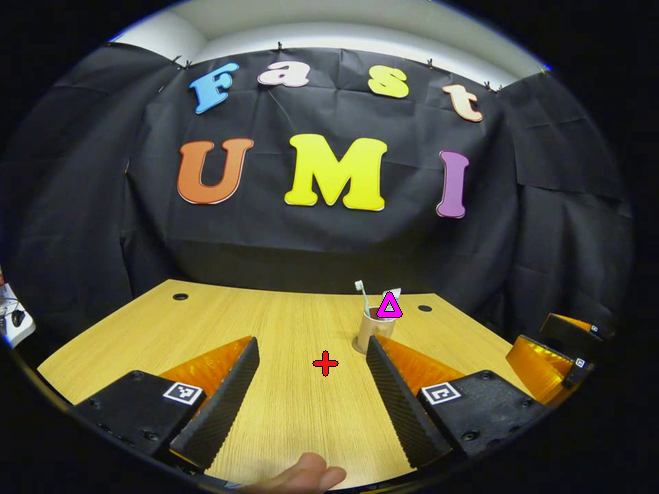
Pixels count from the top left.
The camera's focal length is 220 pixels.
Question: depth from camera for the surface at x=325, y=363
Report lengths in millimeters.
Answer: Around 334 millimetres

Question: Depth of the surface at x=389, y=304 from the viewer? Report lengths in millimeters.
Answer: Around 371 millimetres

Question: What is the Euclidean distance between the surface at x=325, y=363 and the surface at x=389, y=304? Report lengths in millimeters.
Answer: Around 166 millimetres

